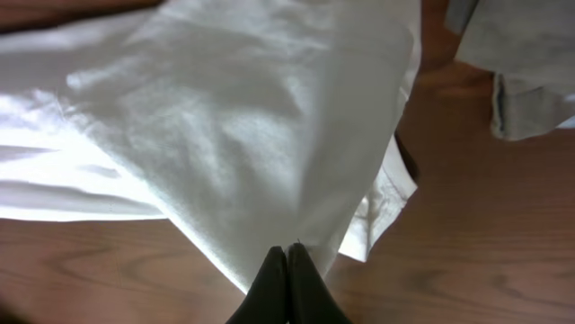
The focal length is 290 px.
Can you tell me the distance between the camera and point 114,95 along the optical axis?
21.6 centimetres

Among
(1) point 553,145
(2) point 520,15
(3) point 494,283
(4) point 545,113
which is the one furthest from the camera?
(3) point 494,283

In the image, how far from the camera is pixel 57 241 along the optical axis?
1.106 feet

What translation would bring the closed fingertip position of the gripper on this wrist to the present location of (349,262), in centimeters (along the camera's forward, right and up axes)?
(20.3, 6.7, -6.9)

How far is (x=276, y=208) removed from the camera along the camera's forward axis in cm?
23.3

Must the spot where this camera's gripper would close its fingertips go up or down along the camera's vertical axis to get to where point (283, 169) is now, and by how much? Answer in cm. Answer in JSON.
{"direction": "up", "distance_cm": 2.8}

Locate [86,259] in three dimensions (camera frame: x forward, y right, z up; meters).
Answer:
(0.347, -0.238, -0.119)

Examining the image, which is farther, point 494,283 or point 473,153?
point 494,283

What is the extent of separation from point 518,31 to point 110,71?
249 millimetres

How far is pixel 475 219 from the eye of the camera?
25.4cm

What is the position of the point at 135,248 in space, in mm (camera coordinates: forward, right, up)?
(326, -169, -99)

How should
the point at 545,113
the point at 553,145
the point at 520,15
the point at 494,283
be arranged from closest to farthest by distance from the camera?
the point at 520,15 → the point at 545,113 → the point at 553,145 → the point at 494,283

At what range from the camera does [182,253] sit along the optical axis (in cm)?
32.0

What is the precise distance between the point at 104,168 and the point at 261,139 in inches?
5.68

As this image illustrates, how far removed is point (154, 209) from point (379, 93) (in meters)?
0.22

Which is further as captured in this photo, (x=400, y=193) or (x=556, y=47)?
(x=400, y=193)

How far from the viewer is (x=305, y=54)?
194 millimetres

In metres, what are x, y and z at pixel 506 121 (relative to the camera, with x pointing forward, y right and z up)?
(0.189, 0.145, 0.026)

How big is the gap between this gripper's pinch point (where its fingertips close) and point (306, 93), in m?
0.14

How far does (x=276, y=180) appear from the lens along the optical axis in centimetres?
22.5

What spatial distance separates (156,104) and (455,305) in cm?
35.8

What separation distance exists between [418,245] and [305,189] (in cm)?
13.6

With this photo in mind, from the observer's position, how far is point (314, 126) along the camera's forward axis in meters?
0.21

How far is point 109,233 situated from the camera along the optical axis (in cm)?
31.9

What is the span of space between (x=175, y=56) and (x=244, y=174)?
0.322ft

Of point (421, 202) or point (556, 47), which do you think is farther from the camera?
point (421, 202)

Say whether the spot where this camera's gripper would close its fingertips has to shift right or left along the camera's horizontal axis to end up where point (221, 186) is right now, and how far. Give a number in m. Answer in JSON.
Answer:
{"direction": "left", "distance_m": 0.050}
